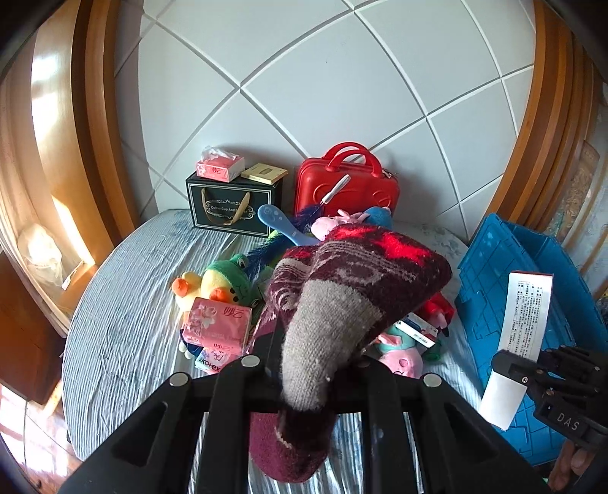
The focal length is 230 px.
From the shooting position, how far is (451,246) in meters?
0.824

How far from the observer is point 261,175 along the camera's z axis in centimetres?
62.7

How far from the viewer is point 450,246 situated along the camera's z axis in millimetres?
828

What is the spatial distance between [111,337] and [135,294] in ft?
0.469

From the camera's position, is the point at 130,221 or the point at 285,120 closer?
the point at 285,120

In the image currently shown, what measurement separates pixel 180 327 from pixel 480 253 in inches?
29.53

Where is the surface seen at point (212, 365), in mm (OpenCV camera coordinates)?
(-172, 205, 386)

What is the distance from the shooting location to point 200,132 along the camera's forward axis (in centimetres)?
62.4

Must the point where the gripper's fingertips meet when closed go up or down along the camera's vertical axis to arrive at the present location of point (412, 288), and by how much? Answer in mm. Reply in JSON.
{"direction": "up", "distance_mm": 21}

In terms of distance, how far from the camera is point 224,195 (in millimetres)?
633

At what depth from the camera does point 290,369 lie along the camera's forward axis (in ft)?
0.227

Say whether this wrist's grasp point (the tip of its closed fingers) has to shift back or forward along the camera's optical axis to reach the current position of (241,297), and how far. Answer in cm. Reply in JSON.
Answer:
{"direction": "forward", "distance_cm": 34.5}

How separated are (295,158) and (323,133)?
12.4 centimetres

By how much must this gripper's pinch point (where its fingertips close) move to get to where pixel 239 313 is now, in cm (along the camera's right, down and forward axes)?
(-12.0, 7.0, 29.0)

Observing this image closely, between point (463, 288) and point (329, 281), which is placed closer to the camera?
point (329, 281)

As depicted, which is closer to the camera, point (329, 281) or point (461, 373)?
point (329, 281)

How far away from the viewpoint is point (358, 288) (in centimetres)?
8.7

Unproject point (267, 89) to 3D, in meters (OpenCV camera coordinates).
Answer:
(-0.106, -0.496, 0.553)

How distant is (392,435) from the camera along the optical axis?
0.045 metres

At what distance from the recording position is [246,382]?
0.228ft

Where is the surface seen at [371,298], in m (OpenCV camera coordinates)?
(0.025, 0.015, 0.085)

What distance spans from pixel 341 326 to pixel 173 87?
81.6cm

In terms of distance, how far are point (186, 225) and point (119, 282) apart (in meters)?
0.314

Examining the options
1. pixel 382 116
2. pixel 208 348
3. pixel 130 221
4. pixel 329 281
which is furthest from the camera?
pixel 130 221

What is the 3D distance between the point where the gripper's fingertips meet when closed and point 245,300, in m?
0.379

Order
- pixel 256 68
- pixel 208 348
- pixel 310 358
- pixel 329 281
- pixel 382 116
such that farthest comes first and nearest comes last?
pixel 382 116 → pixel 256 68 → pixel 208 348 → pixel 329 281 → pixel 310 358

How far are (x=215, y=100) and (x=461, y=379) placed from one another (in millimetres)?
1036
